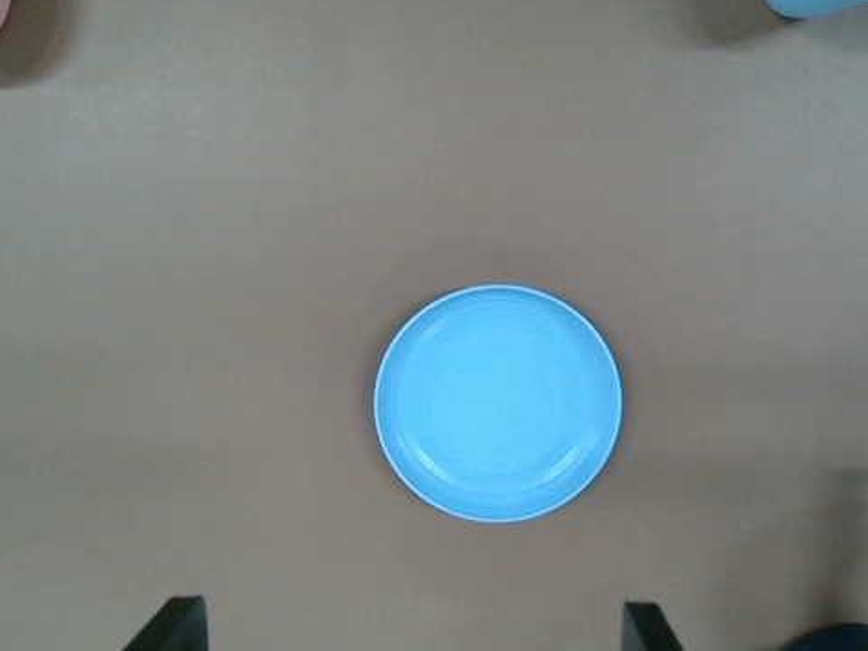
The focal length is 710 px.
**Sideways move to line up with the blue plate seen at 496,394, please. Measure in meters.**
right by 0.039 meters

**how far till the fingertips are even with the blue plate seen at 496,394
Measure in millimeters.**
~419 millimeters

